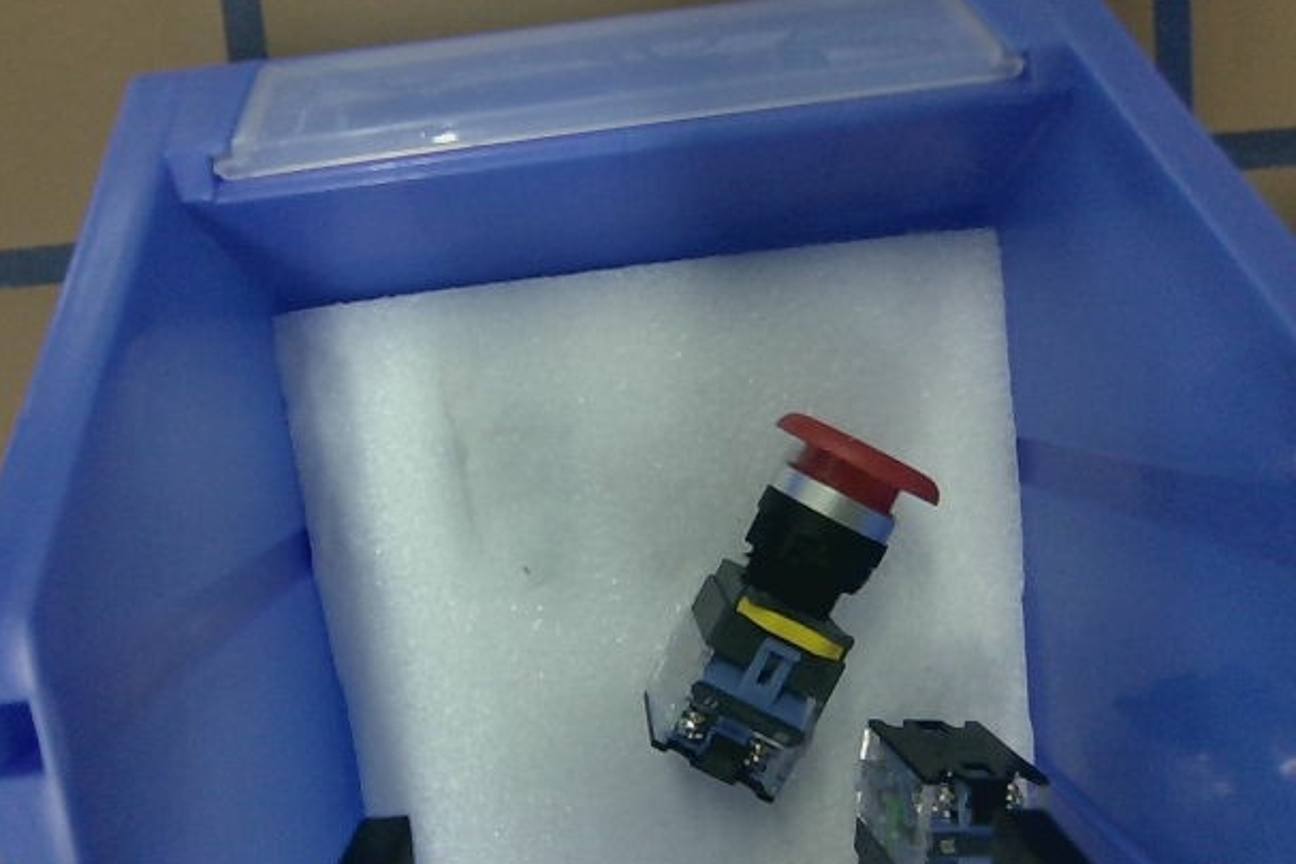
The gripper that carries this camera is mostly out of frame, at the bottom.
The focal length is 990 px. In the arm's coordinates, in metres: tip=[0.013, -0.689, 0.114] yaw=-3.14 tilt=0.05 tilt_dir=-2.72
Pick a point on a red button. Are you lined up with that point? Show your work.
Red button: at (795, 611)
Spot straight below the gripper: (668, 732)
Gap right in the picture ~ 0.027 m
Gap up in the picture ~ 0.026 m
Picture right, in the arm's axes = (cos(yaw), sin(yaw)) = (cos(-3.14), sin(-3.14)) = (-1.000, -0.002)
Picture up, in the arm's axes = (-sin(yaw), cos(yaw)) = (0.002, -1.000)
Move = gap right * picture right + gap up * picture up = 0.027 * (-1.000, -0.002) + 0.026 * (0.002, -1.000) = (-0.027, -0.026) m
New position = tip + move = (0.013, -0.689) + (-0.027, -0.026) = (-0.014, -0.715) m
Length of the move = sqrt((-0.027)**2 + (-0.026)**2) = 0.037 m
Lined up (within 0.02 m)? 0.037 >= 0.02, so no
